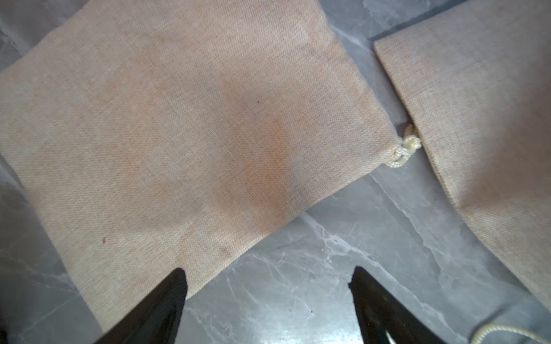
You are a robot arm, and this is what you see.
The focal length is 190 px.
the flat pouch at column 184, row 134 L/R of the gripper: Left
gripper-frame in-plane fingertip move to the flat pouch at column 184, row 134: Left: 6.1cm, then up: 4.6cm
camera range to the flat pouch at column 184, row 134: 13.8cm
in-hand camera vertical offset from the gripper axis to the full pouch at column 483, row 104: Up: 6.9cm
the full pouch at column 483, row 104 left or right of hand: Right
